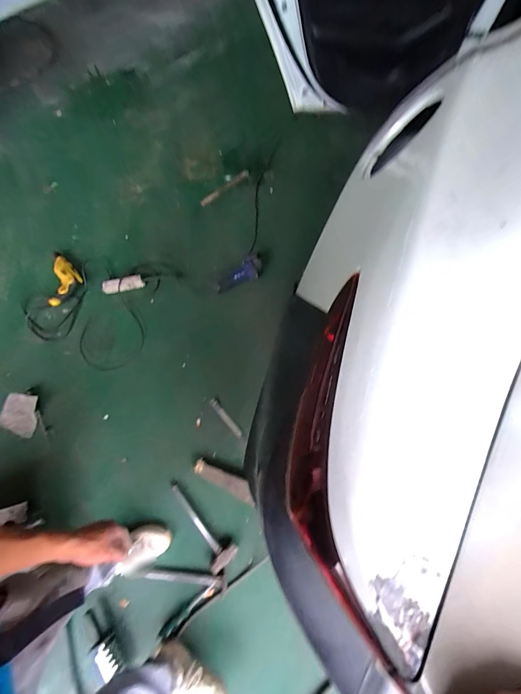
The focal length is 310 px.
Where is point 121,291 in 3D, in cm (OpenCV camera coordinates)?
(-69.2, -27.7, 155.7)

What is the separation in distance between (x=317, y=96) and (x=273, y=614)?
2.03 m

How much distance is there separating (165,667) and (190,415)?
2.483ft

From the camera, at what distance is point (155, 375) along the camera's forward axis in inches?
54.05

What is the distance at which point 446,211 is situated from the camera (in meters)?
0.38

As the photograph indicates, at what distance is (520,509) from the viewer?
0.794ft

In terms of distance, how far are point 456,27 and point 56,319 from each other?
2.04m

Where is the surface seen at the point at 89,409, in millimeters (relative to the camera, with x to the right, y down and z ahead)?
(-738, 268, 1355)

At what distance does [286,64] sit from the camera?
3.776 feet

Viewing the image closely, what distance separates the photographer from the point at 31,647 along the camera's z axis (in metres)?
0.47

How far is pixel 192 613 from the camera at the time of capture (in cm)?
106.2

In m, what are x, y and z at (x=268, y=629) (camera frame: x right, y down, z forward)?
(0.026, 0.939, 1.041)

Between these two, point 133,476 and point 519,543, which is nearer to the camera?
point 519,543

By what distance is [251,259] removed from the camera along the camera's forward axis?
154.0cm

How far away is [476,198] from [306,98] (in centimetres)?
135.8

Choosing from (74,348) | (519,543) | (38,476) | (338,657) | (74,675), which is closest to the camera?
(519,543)

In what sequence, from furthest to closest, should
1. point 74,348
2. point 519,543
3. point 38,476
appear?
point 74,348, point 38,476, point 519,543

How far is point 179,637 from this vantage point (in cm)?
104.0

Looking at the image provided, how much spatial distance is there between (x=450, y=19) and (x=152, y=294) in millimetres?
1589

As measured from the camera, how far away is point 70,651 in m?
0.98

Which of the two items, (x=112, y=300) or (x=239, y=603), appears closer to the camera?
(x=239, y=603)

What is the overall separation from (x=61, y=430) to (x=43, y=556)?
3.255 ft

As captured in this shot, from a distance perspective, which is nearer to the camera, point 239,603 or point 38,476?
point 239,603
